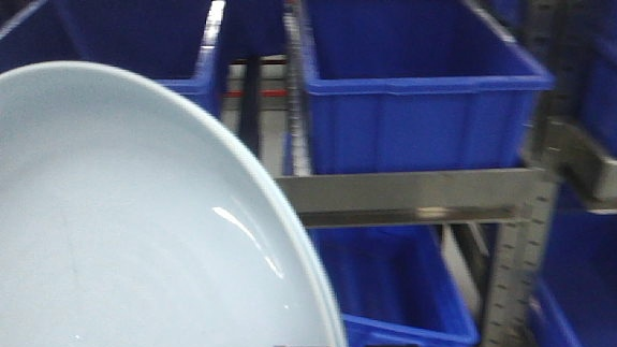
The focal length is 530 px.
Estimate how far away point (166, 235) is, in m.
0.153
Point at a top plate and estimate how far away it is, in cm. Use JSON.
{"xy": [158, 262], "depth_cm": 15.5}
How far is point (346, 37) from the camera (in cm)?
132.1
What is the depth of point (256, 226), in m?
0.142
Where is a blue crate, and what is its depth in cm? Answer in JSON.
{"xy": [432, 115], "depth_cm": 77.2}
